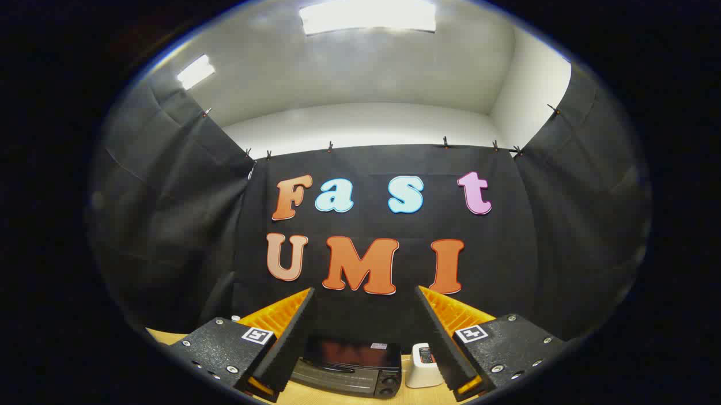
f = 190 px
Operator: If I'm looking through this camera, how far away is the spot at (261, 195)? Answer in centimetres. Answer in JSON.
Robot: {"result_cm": 113.6}
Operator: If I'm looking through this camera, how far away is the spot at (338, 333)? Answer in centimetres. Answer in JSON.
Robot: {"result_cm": 66.1}
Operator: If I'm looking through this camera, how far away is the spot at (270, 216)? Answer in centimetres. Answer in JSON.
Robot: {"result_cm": 104.7}
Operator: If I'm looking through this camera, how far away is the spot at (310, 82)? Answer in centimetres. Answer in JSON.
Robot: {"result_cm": 185.0}
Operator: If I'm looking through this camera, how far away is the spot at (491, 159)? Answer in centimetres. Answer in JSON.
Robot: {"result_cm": 94.2}
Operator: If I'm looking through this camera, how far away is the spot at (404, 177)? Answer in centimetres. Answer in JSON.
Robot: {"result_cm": 98.9}
